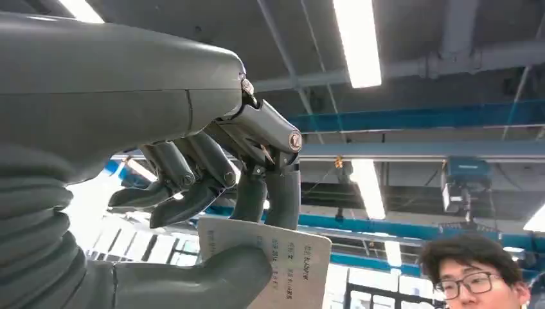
The image puts the spot at (424,154) at a depth of 2.2 m.
Measured from the camera, the spot at (356,226) is 4.2 m away.
The straight-line distance between the spot at (457,163) and the spot at (424,154) is 0.3 m.
In this image, the depth of the spot at (457,163) is roughly 1.9 m.
